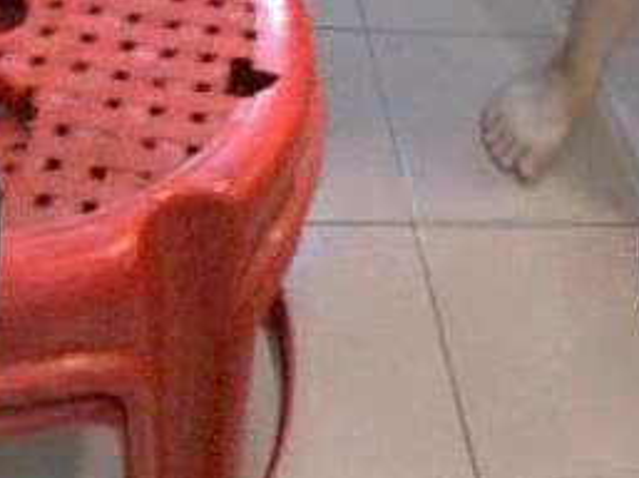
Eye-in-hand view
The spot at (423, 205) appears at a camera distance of 98.5 cm.
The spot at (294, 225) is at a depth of 45.7 cm.
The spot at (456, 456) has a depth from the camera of 86.3 cm.
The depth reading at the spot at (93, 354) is 40.3 cm.
